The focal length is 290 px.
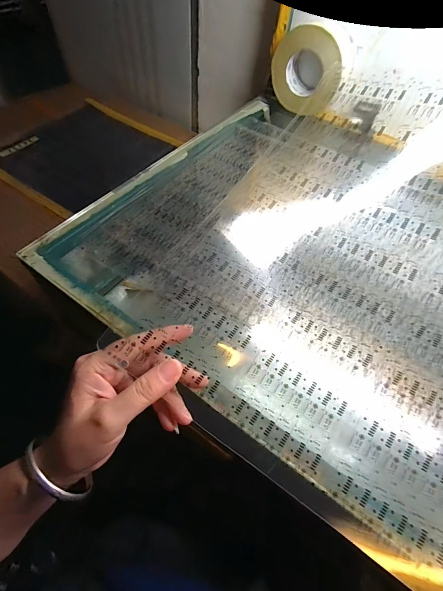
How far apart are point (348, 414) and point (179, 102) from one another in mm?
1119

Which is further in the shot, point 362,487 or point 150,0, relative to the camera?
point 150,0

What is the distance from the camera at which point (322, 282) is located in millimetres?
258

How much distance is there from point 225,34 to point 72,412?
90.2 centimetres

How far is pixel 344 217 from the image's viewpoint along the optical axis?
279 mm

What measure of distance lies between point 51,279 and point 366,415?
36.6 cm

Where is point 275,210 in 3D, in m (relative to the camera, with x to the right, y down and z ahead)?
(0.052, -0.083, 0.282)

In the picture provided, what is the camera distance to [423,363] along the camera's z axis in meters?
0.23

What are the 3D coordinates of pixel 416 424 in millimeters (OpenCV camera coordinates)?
(143, 95, 212)

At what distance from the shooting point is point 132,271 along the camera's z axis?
1.199 ft

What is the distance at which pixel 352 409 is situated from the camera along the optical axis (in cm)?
21.9

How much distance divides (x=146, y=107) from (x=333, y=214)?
1.06 meters

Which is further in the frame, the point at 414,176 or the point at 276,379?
the point at 414,176

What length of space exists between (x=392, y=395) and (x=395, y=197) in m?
0.18

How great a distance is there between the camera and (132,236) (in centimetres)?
39.5

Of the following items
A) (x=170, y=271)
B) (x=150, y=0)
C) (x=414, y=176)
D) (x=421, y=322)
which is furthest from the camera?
(x=150, y=0)

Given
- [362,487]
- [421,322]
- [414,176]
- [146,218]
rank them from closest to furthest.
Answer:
[362,487], [421,322], [414,176], [146,218]

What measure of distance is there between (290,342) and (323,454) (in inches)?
3.27

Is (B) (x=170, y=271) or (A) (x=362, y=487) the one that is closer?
(A) (x=362, y=487)

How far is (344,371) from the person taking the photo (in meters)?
0.23

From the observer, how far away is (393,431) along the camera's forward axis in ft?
0.69

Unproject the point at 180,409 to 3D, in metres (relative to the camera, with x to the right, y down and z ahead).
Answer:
(-0.032, 0.088, 0.223)

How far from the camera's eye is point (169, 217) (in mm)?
424
